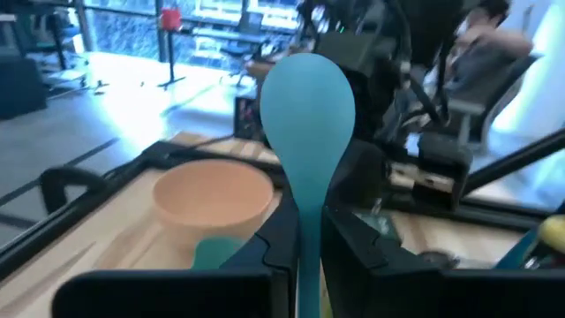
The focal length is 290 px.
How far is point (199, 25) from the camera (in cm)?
425.8
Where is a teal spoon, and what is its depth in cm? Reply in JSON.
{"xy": [306, 94], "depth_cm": 9.8}
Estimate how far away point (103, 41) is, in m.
4.524
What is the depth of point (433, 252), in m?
0.397
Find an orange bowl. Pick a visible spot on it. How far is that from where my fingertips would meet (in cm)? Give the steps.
Where the fingertips would meet: at (310, 212), depth ≈ 11.0 cm
Orange bowl: at (213, 193), depth ≈ 41.7 cm
Ahead = object depth - fingertip depth = 41.7 - 11.0 = 30.7 cm
Right of the fingertips ≈ -11.4 cm
Down from the fingertips ≈ 2.7 cm
Distance = √(ahead² + right² + down²) = √(30.7² + (-11.4)² + 2.7²) = 32.9 cm
